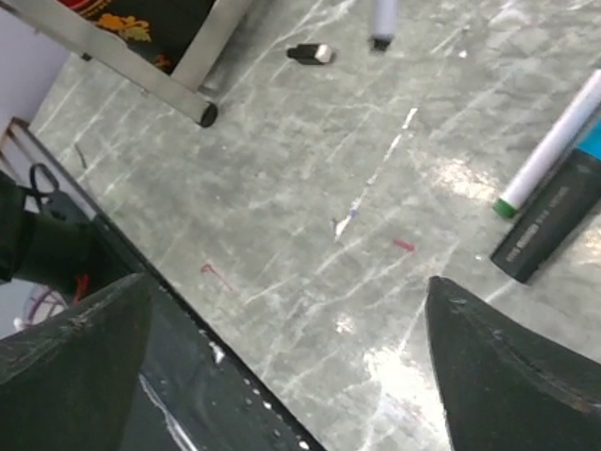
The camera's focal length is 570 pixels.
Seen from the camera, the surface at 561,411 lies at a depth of 2.8 inches.
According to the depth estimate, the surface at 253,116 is 18.5 inches from the camera.
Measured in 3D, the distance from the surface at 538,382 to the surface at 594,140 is 9.7 inches.
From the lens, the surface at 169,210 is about 19.7 inches away.
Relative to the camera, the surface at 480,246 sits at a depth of 12.7 inches.
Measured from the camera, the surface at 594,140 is 11.3 inches away.
